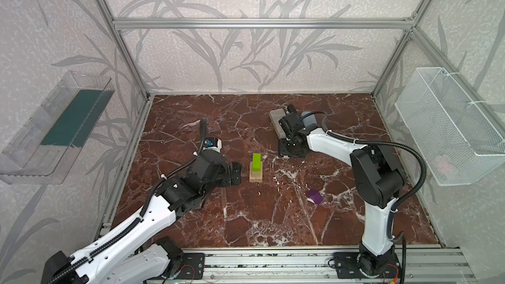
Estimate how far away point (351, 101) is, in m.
1.214
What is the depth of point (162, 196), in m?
0.526
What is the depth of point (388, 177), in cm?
53.1
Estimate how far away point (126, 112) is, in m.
1.122
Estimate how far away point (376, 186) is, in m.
0.521
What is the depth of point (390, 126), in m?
1.171
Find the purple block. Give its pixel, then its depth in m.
(314, 194), 0.889 m
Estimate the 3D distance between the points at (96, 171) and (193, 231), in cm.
42.8
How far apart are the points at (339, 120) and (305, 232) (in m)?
0.549
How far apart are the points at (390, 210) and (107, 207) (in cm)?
95.3
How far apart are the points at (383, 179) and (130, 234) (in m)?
0.526
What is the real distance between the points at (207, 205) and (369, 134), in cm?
76.1
